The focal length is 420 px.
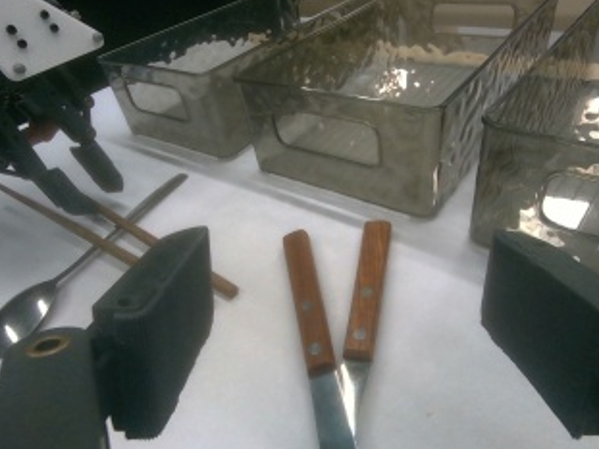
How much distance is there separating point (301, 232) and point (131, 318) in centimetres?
19.7

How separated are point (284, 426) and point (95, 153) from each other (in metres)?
0.239

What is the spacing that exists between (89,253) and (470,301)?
0.244 m

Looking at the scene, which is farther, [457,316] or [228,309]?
[228,309]

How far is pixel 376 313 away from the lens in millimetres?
205

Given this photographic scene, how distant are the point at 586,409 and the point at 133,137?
437mm

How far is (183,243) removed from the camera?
0.087m

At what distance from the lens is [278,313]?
22.8 centimetres

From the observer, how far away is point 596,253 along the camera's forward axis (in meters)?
0.191

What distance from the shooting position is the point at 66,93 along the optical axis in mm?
292

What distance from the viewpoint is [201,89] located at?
325 millimetres

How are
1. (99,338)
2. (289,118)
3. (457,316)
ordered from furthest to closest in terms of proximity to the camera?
1. (289,118)
2. (457,316)
3. (99,338)

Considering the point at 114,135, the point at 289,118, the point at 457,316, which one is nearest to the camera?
the point at 457,316

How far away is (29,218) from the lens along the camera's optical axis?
34.1cm

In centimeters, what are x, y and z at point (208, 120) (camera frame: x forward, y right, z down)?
(34.3, -7.3, -8.5)

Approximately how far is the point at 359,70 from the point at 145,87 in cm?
21.8

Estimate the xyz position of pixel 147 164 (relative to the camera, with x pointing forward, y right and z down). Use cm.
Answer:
(38.2, -13.8, -5.4)

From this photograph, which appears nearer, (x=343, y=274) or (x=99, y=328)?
(x=99, y=328)

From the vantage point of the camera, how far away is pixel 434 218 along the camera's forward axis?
266 mm

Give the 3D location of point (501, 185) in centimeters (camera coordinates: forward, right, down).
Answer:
(20.6, 10.1, -1.9)

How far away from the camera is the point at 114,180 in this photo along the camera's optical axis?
0.324 meters

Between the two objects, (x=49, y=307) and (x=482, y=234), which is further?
(x=49, y=307)

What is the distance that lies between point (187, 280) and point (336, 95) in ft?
0.627
